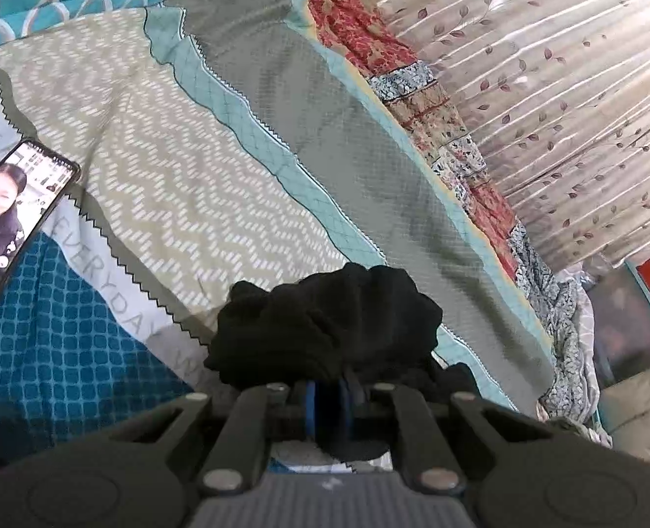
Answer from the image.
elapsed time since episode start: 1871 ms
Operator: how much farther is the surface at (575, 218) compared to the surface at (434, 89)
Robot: 34.1 cm
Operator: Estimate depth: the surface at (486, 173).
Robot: 108.9 cm
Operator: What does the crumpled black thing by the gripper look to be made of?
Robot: Soft fabric
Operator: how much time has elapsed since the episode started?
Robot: 1871 ms have elapsed since the episode started.
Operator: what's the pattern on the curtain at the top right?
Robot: It has small leafy sprigs in a reddish-brown color on a pale background.
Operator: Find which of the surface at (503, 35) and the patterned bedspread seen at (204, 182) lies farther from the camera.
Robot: The surface at (503, 35)
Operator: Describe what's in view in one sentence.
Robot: A black gripper is over a crumpled dark cloth on a patchwork-style bedspread, with a lit phone at the left and a curtain in the background.
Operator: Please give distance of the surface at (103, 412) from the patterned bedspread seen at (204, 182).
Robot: 27.3 cm
